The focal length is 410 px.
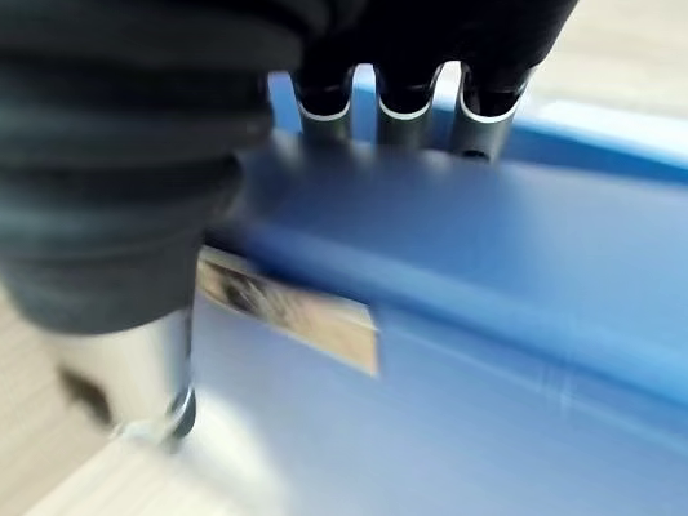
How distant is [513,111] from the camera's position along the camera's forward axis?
120 mm

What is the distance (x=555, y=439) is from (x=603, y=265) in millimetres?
39

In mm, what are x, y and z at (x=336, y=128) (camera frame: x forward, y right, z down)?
(124, -2, -39)

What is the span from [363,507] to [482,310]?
0.114 m

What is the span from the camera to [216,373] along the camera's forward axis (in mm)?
125

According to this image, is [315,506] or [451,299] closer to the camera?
[451,299]

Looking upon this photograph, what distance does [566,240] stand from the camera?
0.296 ft

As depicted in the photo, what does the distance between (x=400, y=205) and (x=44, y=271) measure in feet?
0.246

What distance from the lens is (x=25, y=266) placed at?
59mm

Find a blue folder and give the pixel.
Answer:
(535, 327)

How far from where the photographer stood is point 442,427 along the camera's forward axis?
0.099 m

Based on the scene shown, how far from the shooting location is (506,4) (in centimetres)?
7.4

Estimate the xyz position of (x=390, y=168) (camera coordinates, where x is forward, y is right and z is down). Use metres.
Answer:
(0.112, 0.013, -0.024)

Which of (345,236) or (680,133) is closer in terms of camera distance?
(345,236)

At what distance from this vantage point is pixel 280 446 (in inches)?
5.74

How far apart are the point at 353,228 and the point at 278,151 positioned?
0.126 feet

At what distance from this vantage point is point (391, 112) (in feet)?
0.401

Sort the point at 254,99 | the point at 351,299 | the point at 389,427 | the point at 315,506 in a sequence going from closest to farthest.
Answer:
1. the point at 254,99
2. the point at 351,299
3. the point at 389,427
4. the point at 315,506
